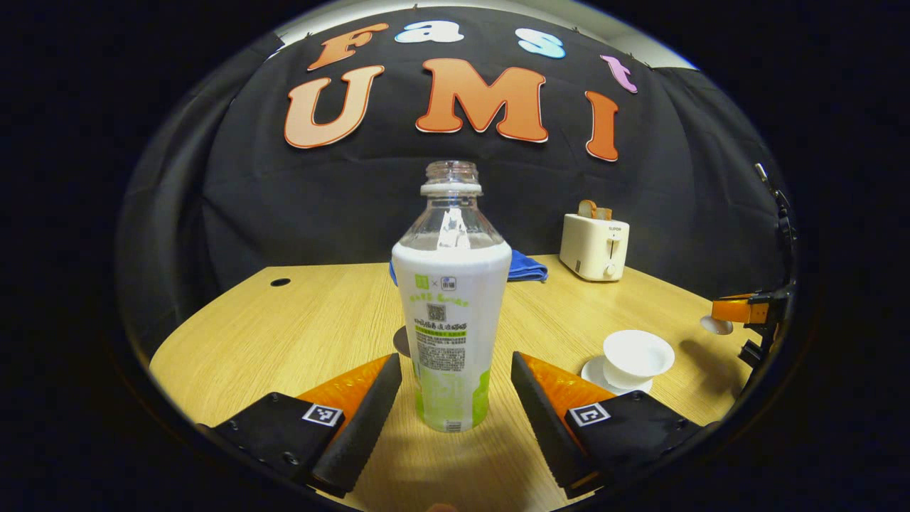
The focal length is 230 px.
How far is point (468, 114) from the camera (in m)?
0.51
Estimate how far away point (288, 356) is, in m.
0.21
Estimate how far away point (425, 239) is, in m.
0.10
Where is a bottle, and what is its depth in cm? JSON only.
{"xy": [450, 253], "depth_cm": 9.4}
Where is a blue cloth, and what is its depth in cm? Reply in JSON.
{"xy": [526, 271], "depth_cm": 52.4}
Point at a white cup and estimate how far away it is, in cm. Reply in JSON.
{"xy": [627, 372], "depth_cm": 13.3}
